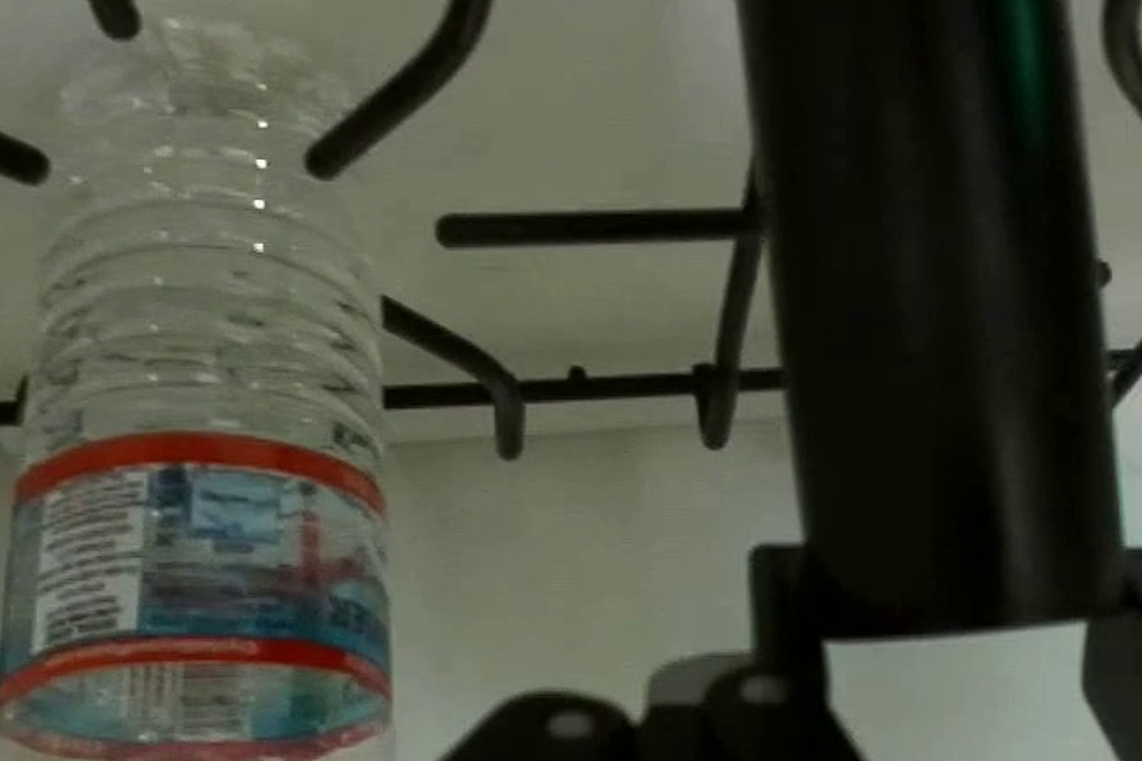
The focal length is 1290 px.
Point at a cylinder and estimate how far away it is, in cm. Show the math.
Position in the image: (920, 156)
Edges: (770, 256), (1089, 221)
Span in pixels = √((1089 − 770)² + (256 − 221)²) = 321 px
True span ≈ 3.7 cm
Distance = focal length × true span ÷ span in pixels = 1290 × 3.7 ÷ 321 = 14.9 cm
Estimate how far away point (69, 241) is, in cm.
23.2
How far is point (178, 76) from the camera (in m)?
0.253
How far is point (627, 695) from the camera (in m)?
0.402
